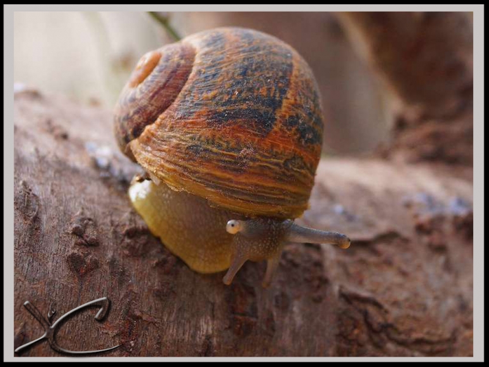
Determine whether the spot at (296, 136) is positioned at a distance of less than 3.8 centimetres from the camera. Reply YES or NO. Answer: NO
how far apart the snail shell at (227, 121) and the spot at (296, 136) Answer: 1 centimetre
How far apart, point to point, are the spot at (190, 71) and the spot at (169, 140)? Answer: 1 centimetre
Give the depth of the snail shell relative to the camera. Answer: 9 centimetres
Distance of the spot at (169, 140) from the lens? Answer: 9 centimetres
